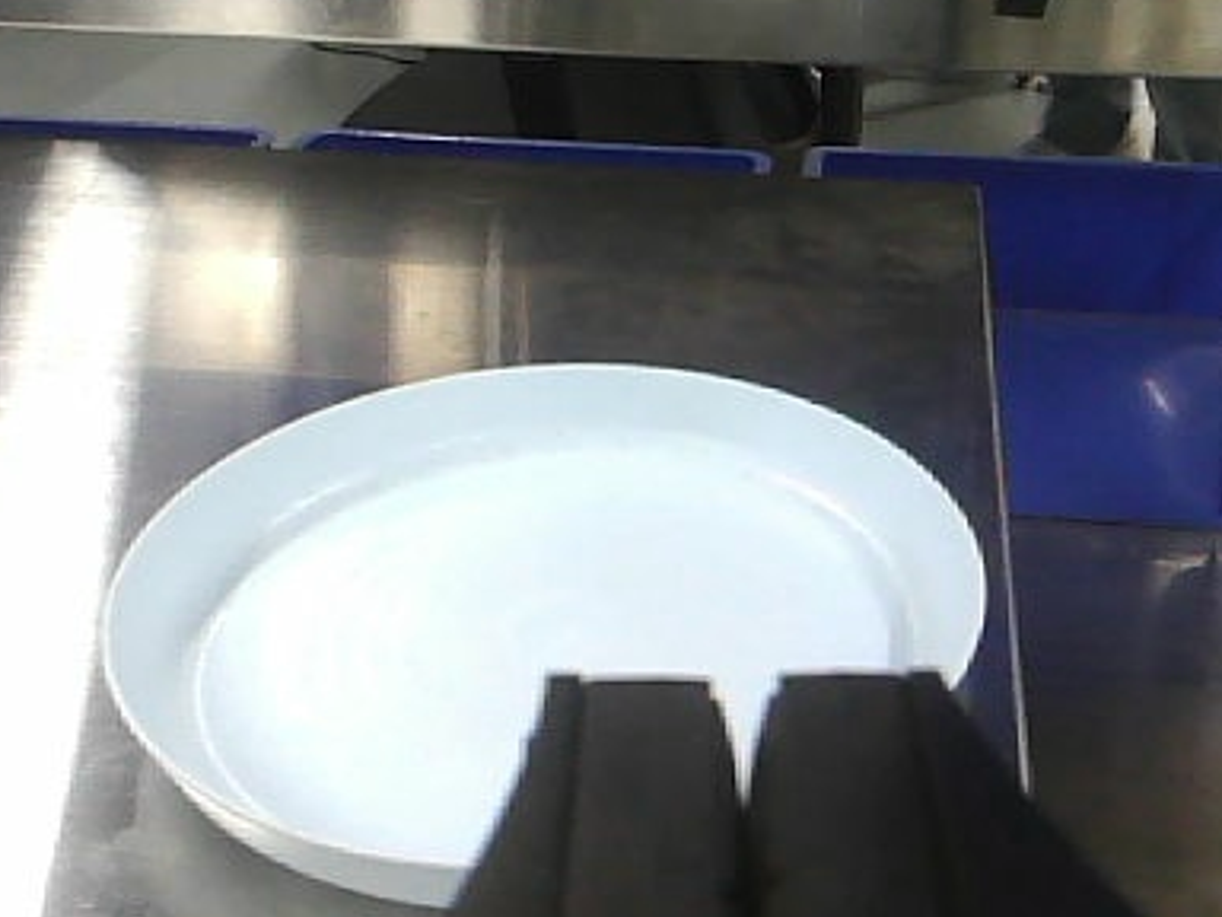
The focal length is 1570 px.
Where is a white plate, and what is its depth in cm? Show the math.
Pixel: (342, 619)
Edges: (157, 755), (880, 439)
Size in pixels = sqrt((880 - 157)^2 + (755 - 439)^2) = 789 px
Actual size: about 17.9 cm
Depth = focal length * actual size / size in pixels = 1570 * 17.9 / 789 = 35.6 cm
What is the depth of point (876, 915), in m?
0.087
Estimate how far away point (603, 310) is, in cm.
50.6
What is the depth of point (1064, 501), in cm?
117.2
